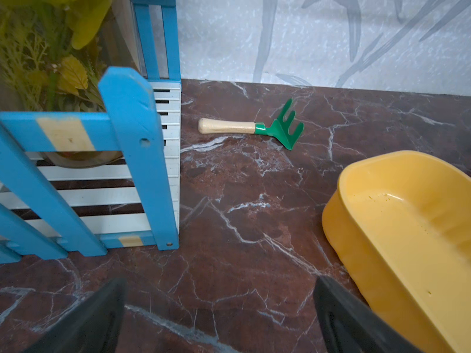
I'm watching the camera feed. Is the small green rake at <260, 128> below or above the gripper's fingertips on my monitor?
above
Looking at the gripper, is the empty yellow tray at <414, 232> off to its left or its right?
right
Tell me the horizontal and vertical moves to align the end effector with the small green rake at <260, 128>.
2.5in to the right and 0.4in up
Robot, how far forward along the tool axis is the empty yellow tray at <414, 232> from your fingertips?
approximately 4.7in
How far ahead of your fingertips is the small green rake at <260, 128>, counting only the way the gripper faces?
approximately 9.8in
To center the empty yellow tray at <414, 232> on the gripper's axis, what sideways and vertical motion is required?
9.2in to the right and 3.0in down
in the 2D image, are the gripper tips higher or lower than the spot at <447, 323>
higher
